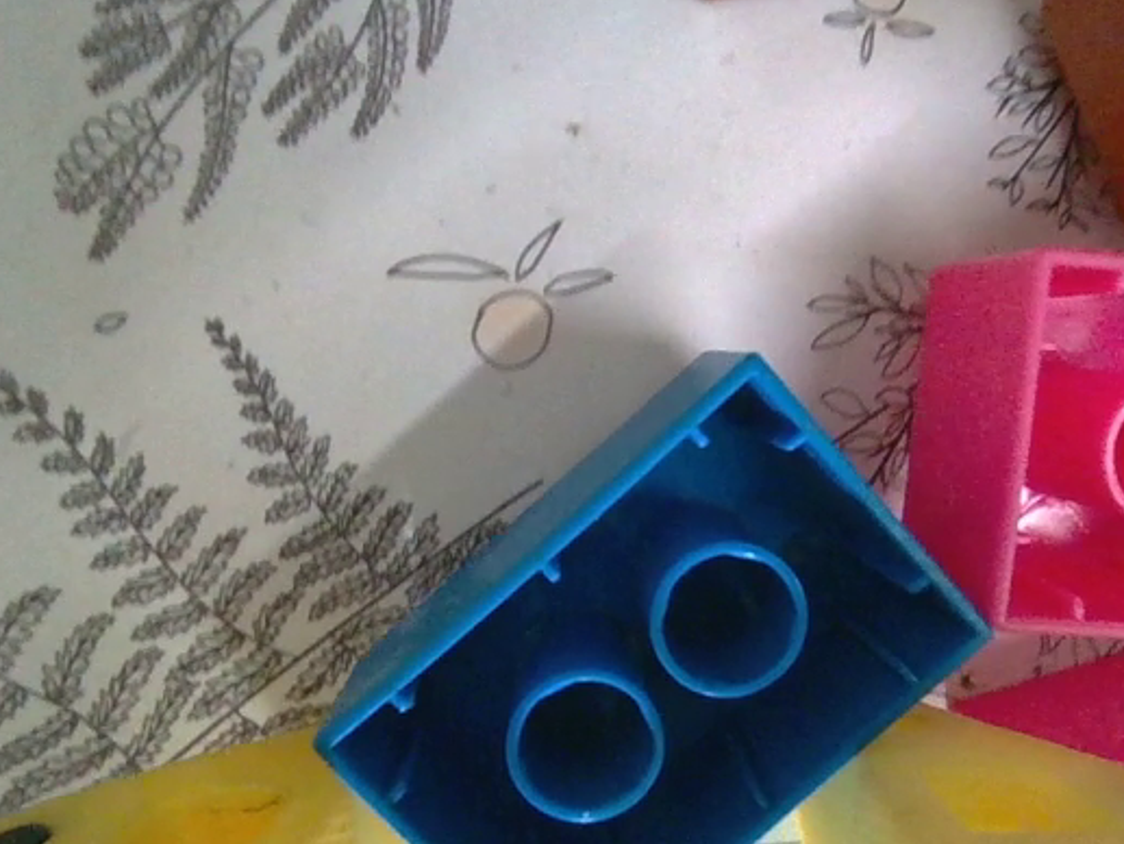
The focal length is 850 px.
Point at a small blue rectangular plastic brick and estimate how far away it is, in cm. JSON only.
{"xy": [705, 618], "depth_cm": 8.5}
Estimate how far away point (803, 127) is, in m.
0.088
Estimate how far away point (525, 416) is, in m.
0.089
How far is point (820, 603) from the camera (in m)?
0.085
